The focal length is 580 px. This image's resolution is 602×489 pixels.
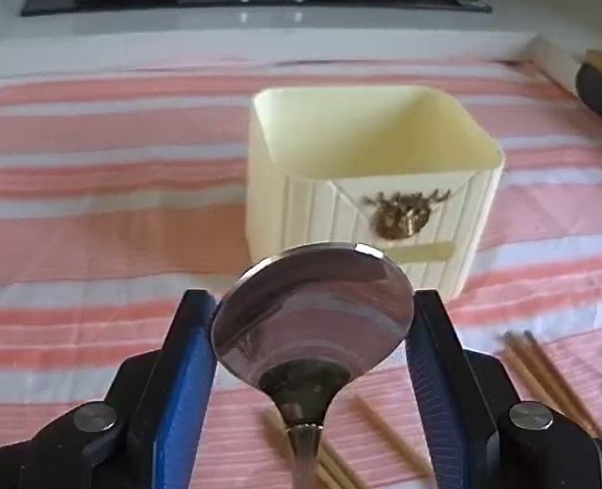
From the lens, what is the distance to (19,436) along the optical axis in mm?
310

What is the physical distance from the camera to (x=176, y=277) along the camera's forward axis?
0.428 metres

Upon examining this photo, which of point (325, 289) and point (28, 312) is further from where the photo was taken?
point (28, 312)

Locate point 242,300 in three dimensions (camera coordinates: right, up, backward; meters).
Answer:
(-0.011, -0.011, -0.115)

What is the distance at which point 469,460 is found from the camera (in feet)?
0.242

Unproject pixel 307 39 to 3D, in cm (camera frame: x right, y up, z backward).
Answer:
(0.8, 26.9, -73.4)

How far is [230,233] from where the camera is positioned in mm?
474

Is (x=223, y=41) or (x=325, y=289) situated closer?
(x=325, y=289)

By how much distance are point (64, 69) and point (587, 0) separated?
0.938m

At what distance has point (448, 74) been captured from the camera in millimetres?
769

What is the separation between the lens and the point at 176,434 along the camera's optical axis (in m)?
0.082

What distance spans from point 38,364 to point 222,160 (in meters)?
0.280

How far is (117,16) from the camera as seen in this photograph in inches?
28.08

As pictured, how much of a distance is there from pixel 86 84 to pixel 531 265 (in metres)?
0.536

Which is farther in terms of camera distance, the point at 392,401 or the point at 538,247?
the point at 538,247

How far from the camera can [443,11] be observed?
84.5cm

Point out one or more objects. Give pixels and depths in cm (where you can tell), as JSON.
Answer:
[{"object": "cream utensil box", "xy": [375, 176]}, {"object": "bench", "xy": [32, 214], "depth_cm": 46.4}, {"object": "steel spoon", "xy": [314, 322], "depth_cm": 11.8}]

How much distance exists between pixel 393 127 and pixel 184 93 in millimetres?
300
